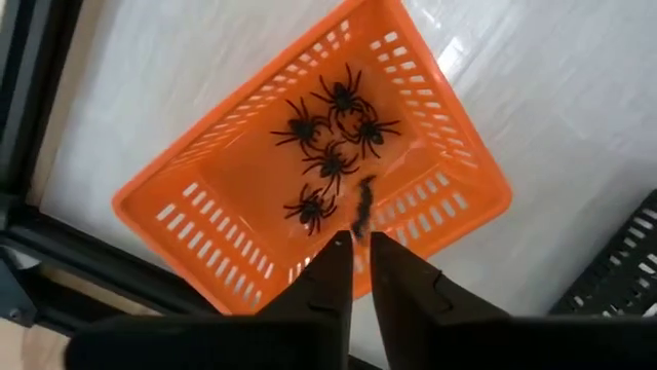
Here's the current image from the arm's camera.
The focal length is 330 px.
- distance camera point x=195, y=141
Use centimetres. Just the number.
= 14.5
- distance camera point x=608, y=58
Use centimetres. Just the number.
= 18.2
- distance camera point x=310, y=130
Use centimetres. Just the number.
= 19.1
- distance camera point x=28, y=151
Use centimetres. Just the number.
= 20.1
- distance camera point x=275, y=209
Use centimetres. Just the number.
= 21.1
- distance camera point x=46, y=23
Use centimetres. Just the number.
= 17.0
